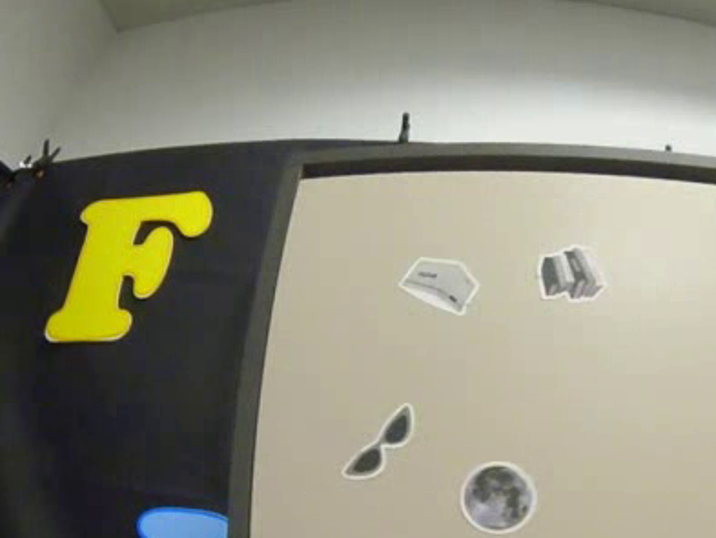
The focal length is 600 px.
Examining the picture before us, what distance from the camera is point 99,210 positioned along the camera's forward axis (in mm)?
945

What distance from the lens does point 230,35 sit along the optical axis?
1293 millimetres

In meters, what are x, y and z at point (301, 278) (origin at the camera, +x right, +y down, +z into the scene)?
(-0.041, 0.006, 0.423)

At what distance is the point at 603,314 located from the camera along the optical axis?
35.7cm

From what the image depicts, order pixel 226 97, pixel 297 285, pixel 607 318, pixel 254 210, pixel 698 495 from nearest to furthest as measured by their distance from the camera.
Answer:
pixel 698 495 < pixel 607 318 < pixel 297 285 < pixel 254 210 < pixel 226 97

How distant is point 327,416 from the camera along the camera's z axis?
0.366 metres

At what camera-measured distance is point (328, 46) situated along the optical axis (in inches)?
51.90

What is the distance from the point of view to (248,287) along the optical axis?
874 mm

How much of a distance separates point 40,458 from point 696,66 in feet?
6.327

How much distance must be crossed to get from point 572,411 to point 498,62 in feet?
4.129

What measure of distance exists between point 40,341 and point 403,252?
726 millimetres

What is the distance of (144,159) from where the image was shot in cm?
100.6

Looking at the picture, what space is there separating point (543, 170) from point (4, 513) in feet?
3.029

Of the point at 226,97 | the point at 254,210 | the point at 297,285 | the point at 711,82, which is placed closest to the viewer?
the point at 297,285

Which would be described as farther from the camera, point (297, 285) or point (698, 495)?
point (297, 285)

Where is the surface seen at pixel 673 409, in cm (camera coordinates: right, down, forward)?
(19.6, 9.3, 31.5)

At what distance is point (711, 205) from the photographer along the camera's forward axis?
1.250 feet

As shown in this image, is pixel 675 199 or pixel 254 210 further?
pixel 254 210

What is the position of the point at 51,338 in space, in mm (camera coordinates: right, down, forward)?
(-499, 85, 854)

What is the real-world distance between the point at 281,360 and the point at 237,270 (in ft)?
1.697

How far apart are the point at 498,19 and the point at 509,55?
0.180m

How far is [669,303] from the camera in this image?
35.0 cm

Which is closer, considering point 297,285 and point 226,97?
point 297,285
